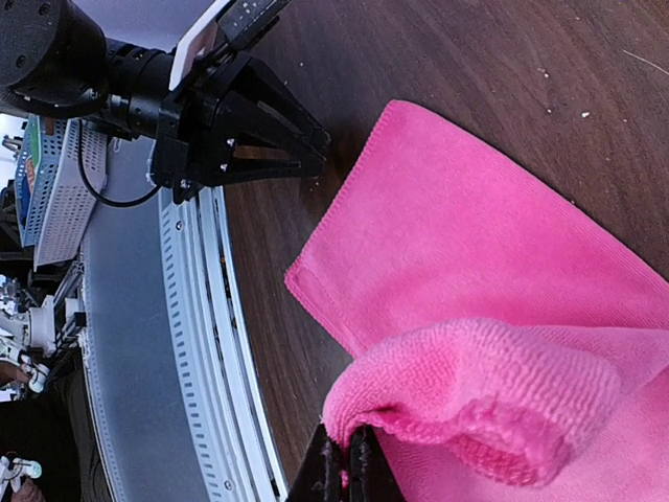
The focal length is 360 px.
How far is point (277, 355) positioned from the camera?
265 millimetres

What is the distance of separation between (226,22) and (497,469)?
229mm

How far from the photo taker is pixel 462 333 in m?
0.090

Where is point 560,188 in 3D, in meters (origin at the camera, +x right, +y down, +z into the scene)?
(0.119, -0.032, 0.163)

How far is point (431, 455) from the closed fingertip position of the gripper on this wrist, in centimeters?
3.1

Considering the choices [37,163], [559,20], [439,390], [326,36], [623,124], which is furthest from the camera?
[37,163]

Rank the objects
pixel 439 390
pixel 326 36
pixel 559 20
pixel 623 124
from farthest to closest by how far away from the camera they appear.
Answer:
1. pixel 326 36
2. pixel 559 20
3. pixel 623 124
4. pixel 439 390

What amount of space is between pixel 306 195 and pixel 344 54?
0.401 feet

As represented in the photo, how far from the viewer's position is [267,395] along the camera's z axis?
26.8cm

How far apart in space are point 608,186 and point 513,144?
0.060 meters

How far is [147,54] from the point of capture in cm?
18.2

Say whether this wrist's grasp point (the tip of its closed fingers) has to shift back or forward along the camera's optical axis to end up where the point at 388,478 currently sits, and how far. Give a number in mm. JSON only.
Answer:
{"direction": "back", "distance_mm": 29}

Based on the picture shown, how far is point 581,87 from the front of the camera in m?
0.157

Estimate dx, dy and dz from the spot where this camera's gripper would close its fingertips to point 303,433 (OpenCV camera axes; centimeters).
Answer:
(-2.9, 8.5, 15.0)

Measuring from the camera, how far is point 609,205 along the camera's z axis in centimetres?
14.6

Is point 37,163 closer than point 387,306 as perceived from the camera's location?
No

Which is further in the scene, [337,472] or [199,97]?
[199,97]

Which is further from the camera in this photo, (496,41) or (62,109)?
(496,41)

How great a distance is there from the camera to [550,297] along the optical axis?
16.0 cm

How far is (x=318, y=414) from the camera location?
23.7cm

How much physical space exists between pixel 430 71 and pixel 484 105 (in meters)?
0.048

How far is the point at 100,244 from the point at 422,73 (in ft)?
1.995

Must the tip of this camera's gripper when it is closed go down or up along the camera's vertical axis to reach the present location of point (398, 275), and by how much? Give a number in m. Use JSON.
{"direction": "up", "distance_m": 0.039}

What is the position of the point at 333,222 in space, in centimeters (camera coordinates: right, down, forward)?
(-0.4, -1.8, 24.1)

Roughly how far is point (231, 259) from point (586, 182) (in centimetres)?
28.1

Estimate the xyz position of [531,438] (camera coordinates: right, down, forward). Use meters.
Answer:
(0.062, 0.062, 0.092)

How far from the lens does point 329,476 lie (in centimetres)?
6.6
